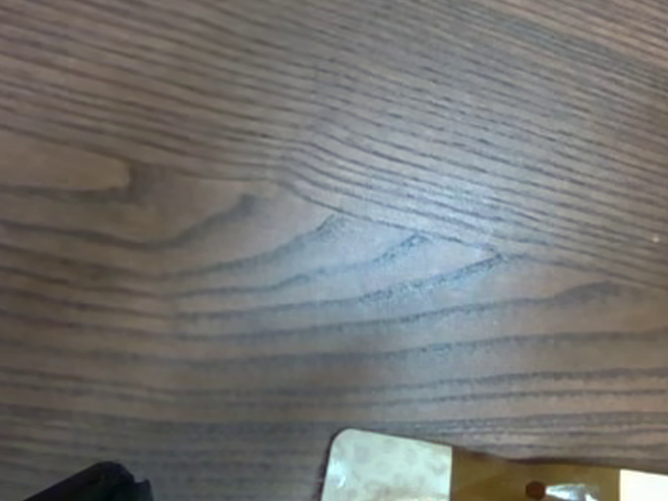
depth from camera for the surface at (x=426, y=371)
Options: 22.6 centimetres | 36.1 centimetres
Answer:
22.6 centimetres
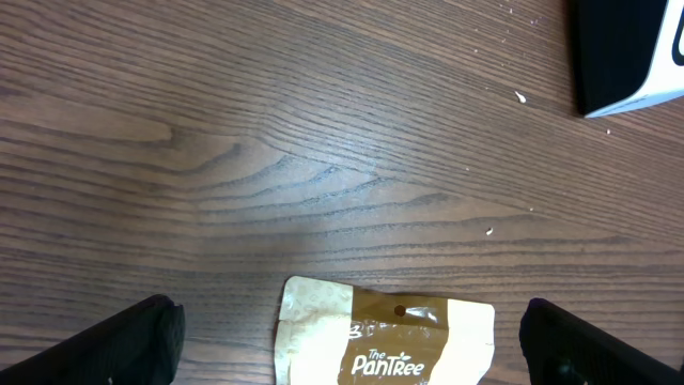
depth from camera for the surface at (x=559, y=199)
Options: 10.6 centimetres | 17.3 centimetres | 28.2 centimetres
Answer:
28.2 centimetres
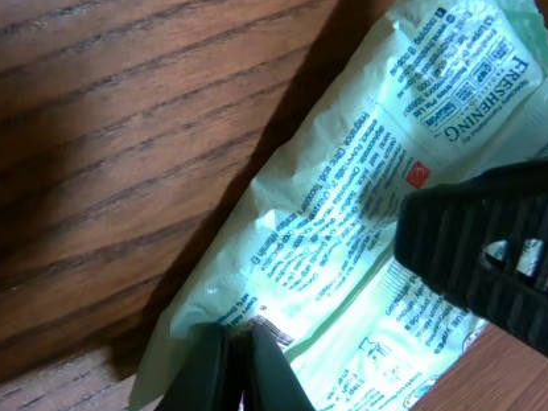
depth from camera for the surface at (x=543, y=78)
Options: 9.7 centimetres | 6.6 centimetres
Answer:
9.7 centimetres
